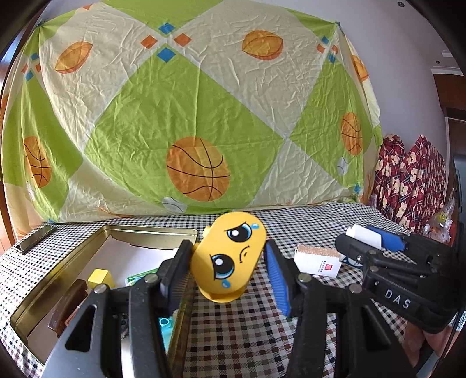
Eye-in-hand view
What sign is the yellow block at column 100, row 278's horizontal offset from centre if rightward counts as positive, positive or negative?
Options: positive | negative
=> negative
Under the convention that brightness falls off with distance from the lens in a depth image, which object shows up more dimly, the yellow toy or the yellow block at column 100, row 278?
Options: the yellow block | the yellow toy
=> the yellow block
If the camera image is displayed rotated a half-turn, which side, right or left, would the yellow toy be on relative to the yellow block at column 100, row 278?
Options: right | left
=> left
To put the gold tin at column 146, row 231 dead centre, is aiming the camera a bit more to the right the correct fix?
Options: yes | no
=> no
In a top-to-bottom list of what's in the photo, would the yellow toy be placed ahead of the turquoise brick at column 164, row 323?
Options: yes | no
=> yes
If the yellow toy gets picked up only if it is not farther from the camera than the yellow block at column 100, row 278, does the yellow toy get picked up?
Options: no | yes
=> yes
